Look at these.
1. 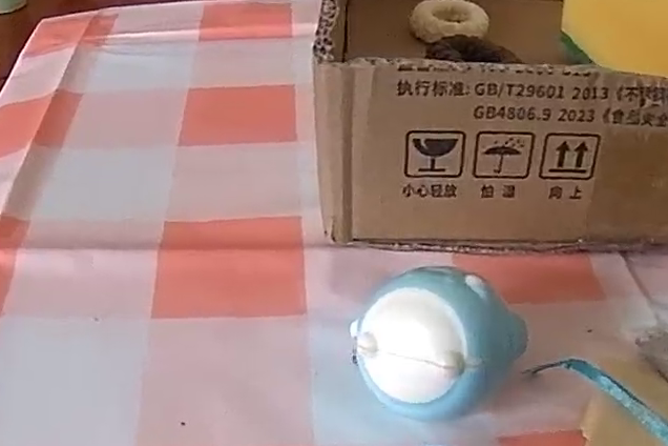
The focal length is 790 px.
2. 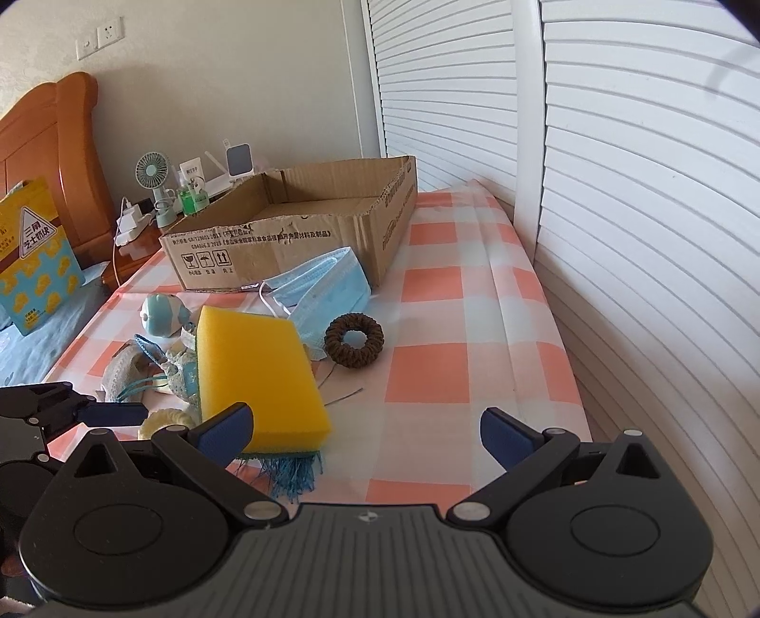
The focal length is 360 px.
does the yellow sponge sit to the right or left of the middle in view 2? left
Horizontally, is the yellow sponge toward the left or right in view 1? right
